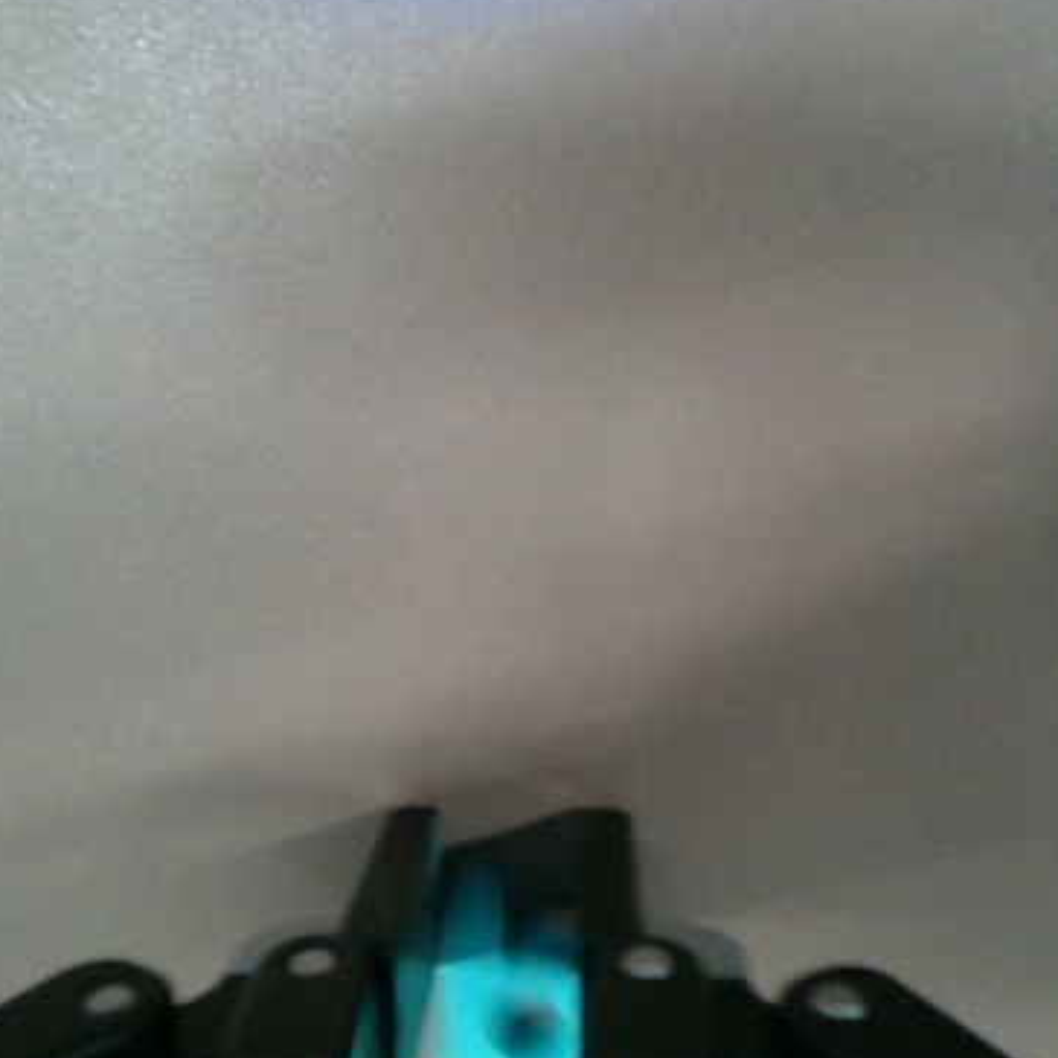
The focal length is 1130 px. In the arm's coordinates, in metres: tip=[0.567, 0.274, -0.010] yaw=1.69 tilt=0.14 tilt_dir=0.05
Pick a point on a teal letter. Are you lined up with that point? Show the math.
Teal letter: at (495, 1007)
Spot straight below the gripper: (517, 882)
Error right in the picture ≈ -0.002 m
Error up in the picture ≈ -0.003 m
Picture right, in the arm's axes = (cos(yaw), sin(yaw)) = (cos(1.69), sin(1.69)) = (-0.119, 0.993)
Picture up, in the arm's axes = (-sin(yaw), cos(yaw)) = (-0.993, -0.119)
Move = error right * picture right + error up * picture up = -0.002 * (-0.119, 0.993) + (-0.003) * (-0.993, -0.119) = (0.003, -0.002) m
Goal = tip + move = (0.567, 0.274) + (0.003, -0.002) = (0.570, 0.272) m
Length of the move = sqrt(0.003^2 + (-0.002)^2) = 0.004 m
Lined up (within 0.02 m)? 0.004 < 0.02, so yes
